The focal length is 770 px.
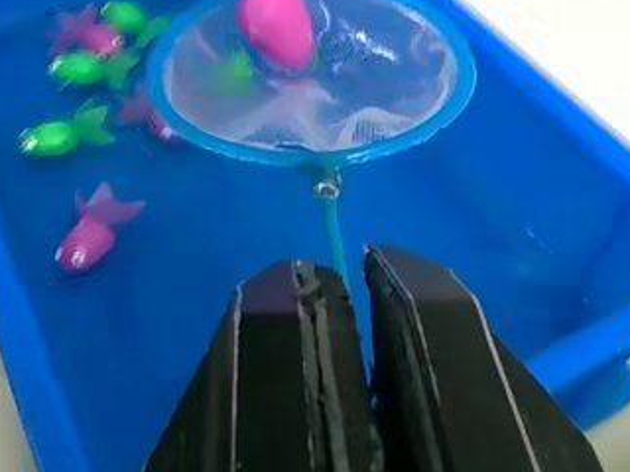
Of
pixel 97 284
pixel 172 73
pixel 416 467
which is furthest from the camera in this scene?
pixel 97 284

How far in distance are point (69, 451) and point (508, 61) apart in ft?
0.597

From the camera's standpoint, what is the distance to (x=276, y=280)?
8.2 cm

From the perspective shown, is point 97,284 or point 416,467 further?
point 97,284

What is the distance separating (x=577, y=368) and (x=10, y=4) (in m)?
0.277

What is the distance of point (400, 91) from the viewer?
18.4 cm

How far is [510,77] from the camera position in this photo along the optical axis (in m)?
0.255

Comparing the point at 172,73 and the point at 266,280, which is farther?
the point at 172,73

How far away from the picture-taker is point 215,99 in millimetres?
185

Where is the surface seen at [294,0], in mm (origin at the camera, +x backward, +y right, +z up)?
(-197, -5, 61)

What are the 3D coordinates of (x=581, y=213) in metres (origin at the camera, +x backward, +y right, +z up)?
(-0.249, 0.085, 0.007)

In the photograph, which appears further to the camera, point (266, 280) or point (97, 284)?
point (97, 284)

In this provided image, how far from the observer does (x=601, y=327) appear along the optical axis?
19.5cm

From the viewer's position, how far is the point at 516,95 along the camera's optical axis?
0.256 meters

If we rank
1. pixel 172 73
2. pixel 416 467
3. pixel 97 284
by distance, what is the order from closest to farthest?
pixel 416 467 → pixel 172 73 → pixel 97 284

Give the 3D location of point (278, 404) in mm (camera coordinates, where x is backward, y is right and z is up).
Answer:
(-64, -3, -14)

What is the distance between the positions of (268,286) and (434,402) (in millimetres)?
24

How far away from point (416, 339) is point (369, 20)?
0.467 feet

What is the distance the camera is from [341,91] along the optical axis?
0.608ft

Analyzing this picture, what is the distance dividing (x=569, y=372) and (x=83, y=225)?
0.164 meters

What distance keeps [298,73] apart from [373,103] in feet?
0.067

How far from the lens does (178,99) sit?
0.186 m

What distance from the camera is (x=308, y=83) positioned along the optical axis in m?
0.187
